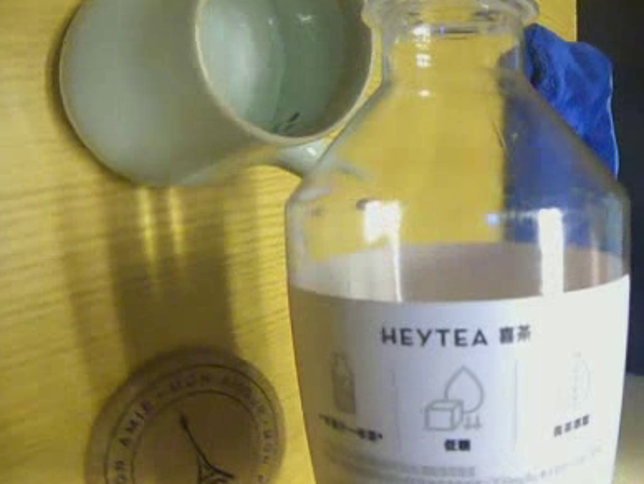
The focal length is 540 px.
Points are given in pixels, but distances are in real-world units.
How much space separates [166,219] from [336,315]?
109 millimetres

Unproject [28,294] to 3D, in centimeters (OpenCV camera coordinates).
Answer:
(-8.8, 1.4, 13.7)

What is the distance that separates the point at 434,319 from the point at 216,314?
129 mm

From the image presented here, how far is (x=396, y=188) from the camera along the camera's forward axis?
0.250ft

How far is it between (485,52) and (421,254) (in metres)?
0.046

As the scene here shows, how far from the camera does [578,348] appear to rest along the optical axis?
7.1 centimetres

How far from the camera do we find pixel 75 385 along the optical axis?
0.482 ft

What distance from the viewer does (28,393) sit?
0.134m

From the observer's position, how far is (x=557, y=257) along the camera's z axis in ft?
0.227

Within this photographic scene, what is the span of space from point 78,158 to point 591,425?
0.153 metres

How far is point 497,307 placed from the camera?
69mm

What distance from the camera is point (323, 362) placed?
3.27 inches

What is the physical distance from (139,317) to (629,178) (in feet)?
1.356

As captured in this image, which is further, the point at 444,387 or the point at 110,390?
the point at 110,390

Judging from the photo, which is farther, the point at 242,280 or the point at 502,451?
the point at 242,280

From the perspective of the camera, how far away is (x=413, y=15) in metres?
0.089

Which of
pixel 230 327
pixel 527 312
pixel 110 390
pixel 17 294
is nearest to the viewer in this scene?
pixel 527 312

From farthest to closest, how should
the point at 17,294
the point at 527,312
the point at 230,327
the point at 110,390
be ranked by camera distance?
the point at 230,327 → the point at 110,390 → the point at 17,294 → the point at 527,312

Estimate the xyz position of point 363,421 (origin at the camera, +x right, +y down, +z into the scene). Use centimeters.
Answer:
(0.5, 3.2, 7.8)

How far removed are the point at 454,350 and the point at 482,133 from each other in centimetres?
3.8

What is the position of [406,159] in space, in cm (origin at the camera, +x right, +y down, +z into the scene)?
(1.2, -1.4, 7.8)

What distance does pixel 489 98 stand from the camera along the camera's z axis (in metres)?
0.082

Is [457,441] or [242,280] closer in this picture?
[457,441]
